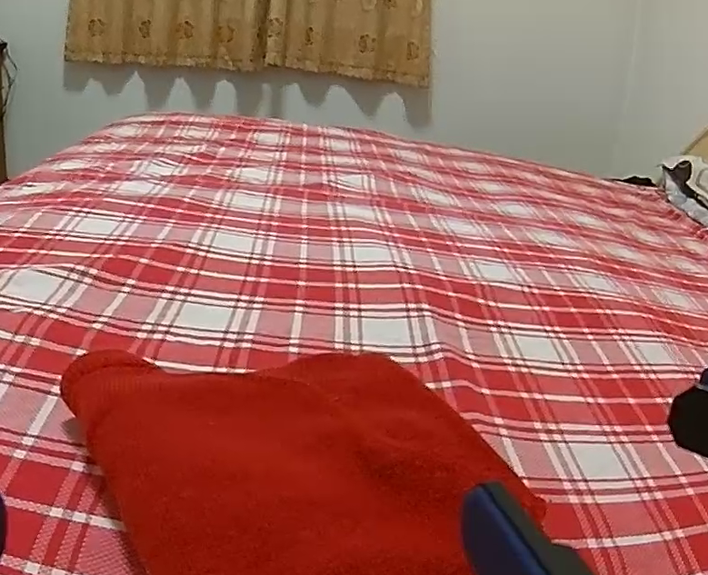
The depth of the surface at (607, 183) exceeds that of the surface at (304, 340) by 42 inches.
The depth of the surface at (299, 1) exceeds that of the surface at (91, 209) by 54 inches.
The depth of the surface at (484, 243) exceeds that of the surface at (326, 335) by 12 inches.
